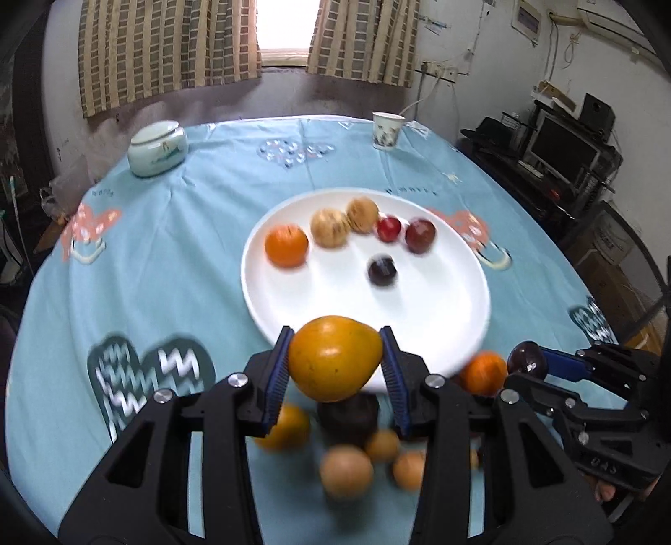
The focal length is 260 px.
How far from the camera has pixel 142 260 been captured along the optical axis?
0.254 meters

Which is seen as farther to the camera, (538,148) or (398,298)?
(538,148)

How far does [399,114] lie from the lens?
110.7 cm

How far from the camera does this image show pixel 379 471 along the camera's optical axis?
0.146 meters

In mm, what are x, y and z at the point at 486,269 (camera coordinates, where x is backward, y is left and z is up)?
(-309, -207, -4)

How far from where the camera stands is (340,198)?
12.92 inches

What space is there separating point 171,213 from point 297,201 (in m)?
0.195

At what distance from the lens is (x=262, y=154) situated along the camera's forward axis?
0.473m

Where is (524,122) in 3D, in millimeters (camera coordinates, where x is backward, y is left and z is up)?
(-1073, -1157, 878)

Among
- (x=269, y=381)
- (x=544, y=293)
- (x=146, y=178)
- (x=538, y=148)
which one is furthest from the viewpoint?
(x=538, y=148)

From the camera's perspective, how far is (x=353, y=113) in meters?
1.076

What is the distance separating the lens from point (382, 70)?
2.675 ft

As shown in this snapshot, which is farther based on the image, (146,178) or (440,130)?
(440,130)

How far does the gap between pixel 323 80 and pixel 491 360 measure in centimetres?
119.3

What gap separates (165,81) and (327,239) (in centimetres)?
103.2

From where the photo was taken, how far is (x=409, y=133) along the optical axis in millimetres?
636

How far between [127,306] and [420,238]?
34.0cm
